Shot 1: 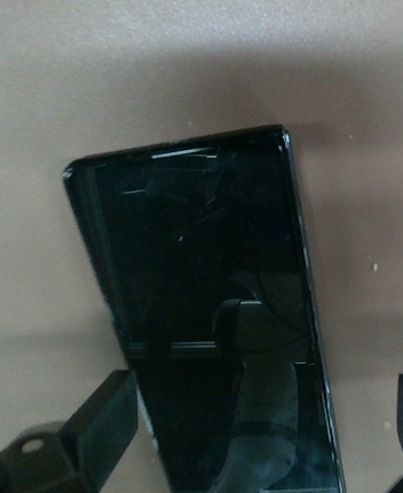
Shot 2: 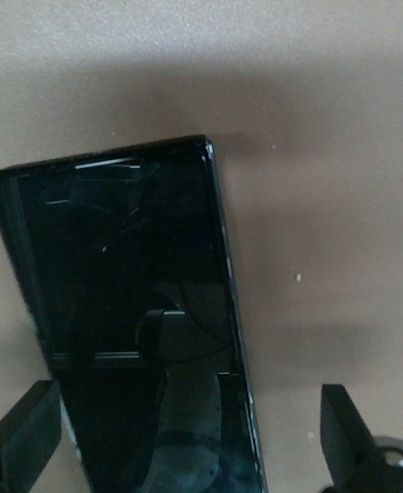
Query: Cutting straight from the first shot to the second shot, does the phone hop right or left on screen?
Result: left
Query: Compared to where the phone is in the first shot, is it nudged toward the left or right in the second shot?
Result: left
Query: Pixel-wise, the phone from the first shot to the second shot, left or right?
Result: left
